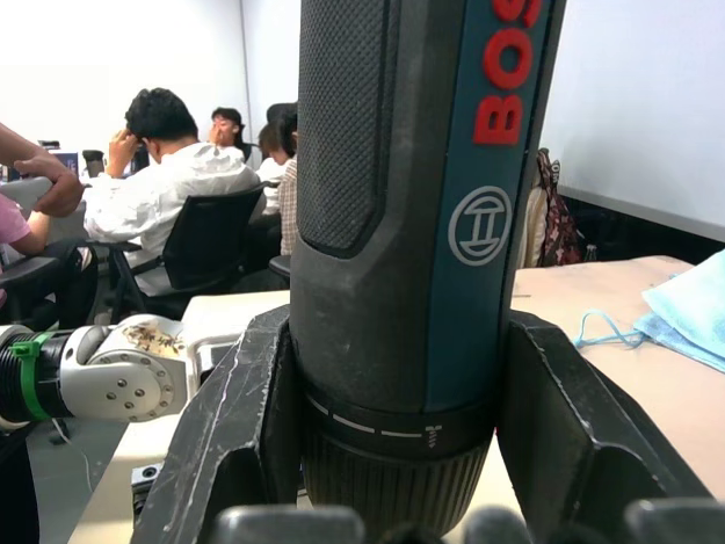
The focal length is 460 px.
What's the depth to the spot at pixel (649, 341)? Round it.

About 52 cm.

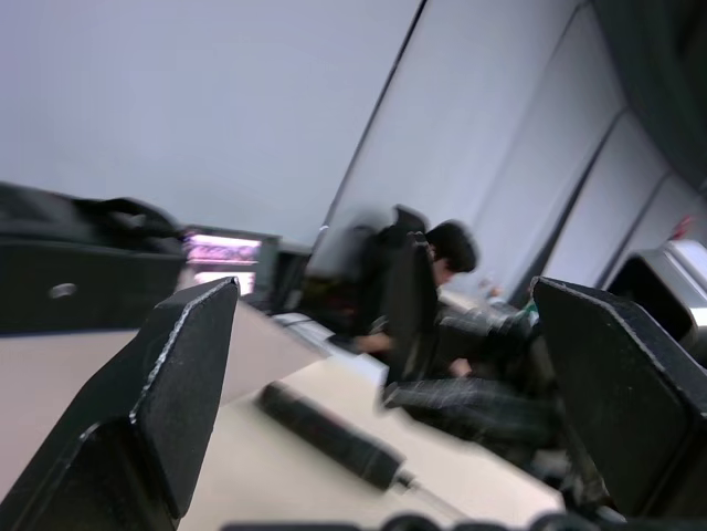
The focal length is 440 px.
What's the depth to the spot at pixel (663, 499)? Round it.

About 6 cm.

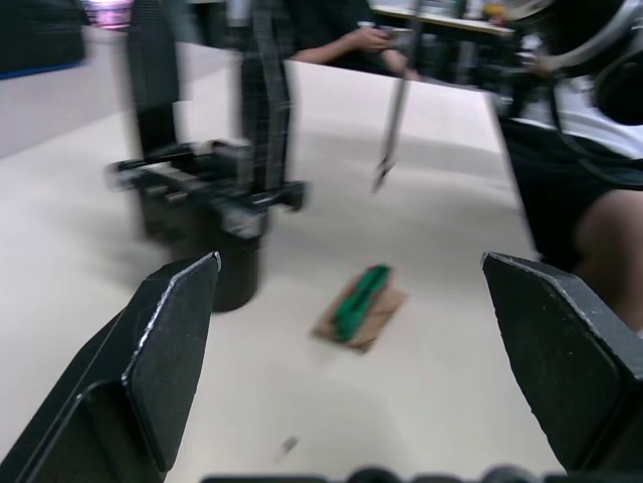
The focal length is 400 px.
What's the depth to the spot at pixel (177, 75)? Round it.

About 17 cm.

